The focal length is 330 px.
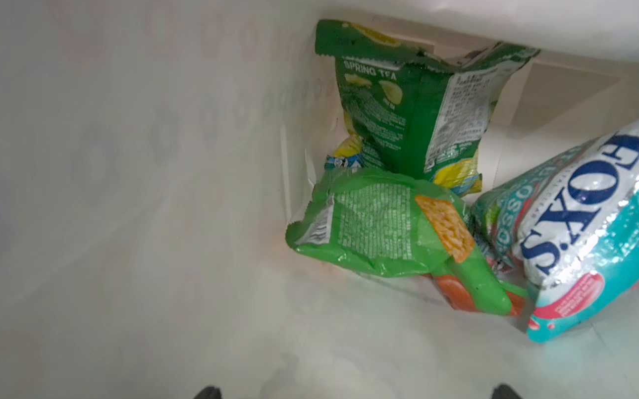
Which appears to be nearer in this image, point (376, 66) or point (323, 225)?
point (323, 225)

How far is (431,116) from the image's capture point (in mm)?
200

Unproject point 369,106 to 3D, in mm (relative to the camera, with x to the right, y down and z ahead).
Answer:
(35, -58, 223)

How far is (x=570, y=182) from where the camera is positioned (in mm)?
153

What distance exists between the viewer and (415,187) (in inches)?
7.66

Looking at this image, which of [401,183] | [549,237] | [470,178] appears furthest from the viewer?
[470,178]

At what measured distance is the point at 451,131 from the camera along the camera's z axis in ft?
0.71

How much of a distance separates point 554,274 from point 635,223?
40mm

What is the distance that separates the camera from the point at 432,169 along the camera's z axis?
23.0cm

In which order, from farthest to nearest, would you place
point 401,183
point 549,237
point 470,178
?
point 470,178 → point 401,183 → point 549,237

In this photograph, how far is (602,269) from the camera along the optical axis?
0.14m

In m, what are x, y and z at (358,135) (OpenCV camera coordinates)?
(0.031, -0.044, 0.250)

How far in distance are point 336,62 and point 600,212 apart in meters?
0.17

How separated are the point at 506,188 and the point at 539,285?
0.06m

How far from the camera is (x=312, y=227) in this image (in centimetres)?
18.5

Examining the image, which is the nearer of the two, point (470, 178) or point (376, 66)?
point (376, 66)

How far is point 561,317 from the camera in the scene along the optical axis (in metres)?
0.15

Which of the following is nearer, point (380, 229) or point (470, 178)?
point (380, 229)

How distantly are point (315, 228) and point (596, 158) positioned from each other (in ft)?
0.47

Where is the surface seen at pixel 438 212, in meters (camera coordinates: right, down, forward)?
(0.068, 0.007, 0.182)

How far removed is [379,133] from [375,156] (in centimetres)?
2.1

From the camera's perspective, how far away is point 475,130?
228 mm

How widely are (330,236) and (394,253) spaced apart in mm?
35
